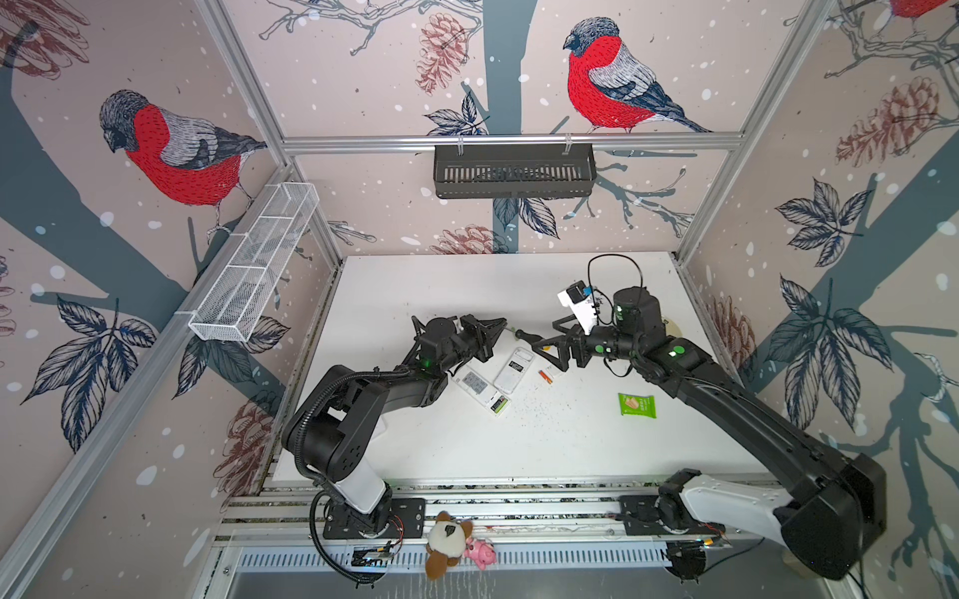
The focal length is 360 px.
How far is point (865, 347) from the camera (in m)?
0.642
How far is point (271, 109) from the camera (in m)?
0.880
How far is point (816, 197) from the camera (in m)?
0.734
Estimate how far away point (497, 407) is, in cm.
88.9
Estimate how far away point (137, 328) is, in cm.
58.6
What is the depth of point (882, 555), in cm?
63.5
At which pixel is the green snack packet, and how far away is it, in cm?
(630, 405), 89.0 cm
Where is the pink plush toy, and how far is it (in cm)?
(481, 553), 68.2 cm
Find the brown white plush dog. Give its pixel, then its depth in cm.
(446, 536), 69.4 cm
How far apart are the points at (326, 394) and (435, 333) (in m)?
0.269
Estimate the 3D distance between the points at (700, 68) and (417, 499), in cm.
114.7
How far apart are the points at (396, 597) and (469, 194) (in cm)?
85.5
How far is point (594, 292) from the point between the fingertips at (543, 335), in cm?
15.1
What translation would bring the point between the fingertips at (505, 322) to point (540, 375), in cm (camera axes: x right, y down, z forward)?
9.4, 14.7, 9.0
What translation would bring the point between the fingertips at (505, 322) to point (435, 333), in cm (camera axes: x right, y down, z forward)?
-14.1, 0.6, -15.9
